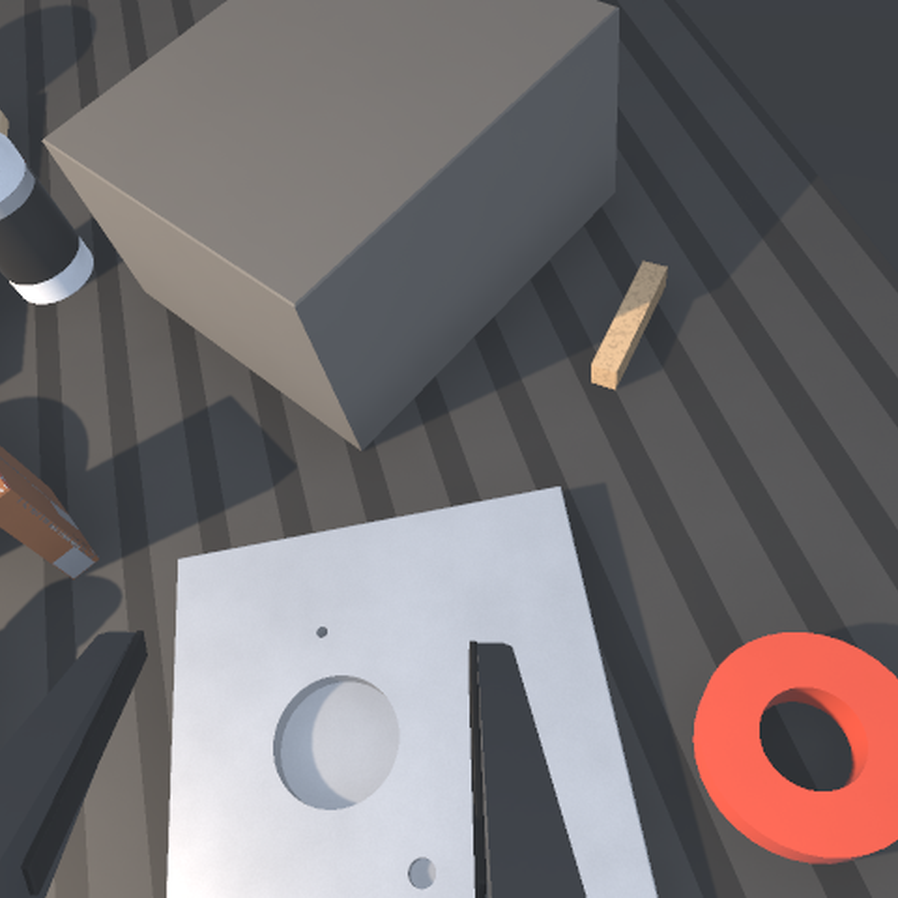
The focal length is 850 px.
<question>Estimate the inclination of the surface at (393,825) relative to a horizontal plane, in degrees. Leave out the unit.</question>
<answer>0</answer>
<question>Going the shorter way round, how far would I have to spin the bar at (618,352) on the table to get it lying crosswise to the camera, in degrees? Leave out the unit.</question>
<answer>63</answer>
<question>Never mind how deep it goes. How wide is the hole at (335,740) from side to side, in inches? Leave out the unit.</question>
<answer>1.8</answer>
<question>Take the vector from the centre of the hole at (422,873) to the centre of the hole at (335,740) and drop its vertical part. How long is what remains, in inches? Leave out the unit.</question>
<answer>2.1</answer>
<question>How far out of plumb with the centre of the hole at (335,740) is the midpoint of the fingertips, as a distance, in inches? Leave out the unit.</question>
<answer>1.9</answer>
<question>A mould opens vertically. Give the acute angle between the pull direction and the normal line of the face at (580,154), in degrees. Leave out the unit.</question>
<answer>90</answer>
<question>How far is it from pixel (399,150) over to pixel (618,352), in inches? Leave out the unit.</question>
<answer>4.9</answer>
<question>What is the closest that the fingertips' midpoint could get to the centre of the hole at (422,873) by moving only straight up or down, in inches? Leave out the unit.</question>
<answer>0.9</answer>
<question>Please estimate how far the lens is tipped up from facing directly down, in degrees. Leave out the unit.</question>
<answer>32</answer>
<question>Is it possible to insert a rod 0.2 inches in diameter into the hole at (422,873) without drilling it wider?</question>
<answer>yep</answer>
